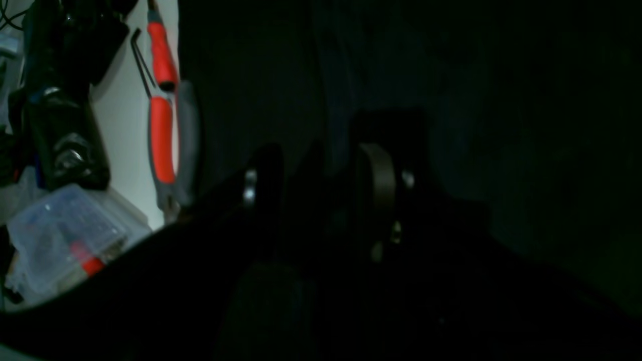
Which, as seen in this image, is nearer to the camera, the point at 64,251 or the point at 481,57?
the point at 481,57

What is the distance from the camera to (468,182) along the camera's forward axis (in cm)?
13.3

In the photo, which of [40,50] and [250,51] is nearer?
[250,51]

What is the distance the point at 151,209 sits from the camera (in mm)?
261

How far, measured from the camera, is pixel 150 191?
0.265 m

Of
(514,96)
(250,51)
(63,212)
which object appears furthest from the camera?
(63,212)

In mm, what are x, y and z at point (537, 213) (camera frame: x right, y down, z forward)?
(92, 13, 118)

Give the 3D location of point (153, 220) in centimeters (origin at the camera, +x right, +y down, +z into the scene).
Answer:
(-16.4, 3.5, 25.8)

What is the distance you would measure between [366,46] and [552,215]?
0.127 metres

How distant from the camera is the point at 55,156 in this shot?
0.294 meters

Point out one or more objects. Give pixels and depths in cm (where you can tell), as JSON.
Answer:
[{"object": "red-handled clamp", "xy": [163, 126], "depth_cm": 24.7}, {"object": "clear plastic box", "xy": [65, 235]}]

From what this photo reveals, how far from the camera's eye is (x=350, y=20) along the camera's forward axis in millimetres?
165

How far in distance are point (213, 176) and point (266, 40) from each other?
110mm

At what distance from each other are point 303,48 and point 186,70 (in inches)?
5.13

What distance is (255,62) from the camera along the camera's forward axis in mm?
202

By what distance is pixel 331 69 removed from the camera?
0.551ft

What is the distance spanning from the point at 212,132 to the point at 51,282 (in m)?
0.281

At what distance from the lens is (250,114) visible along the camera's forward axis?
20.1cm
